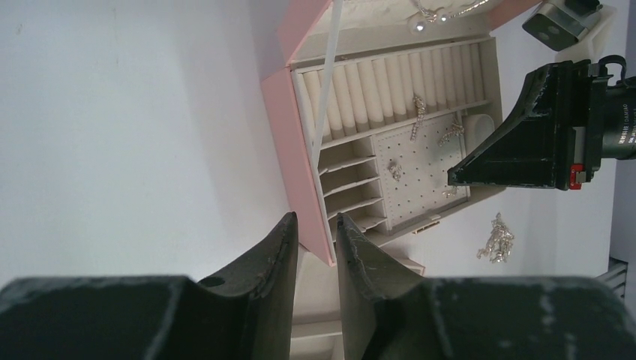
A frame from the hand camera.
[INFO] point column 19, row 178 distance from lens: 246 millimeters.
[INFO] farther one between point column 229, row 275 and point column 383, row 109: Point column 383, row 109.
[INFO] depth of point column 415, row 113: 304 millimeters.
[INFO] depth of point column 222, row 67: 297 millimeters.
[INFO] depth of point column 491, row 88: 342 millimeters.
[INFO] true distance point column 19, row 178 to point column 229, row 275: 270 millimeters.
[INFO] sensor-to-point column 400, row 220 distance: 307 millimeters.
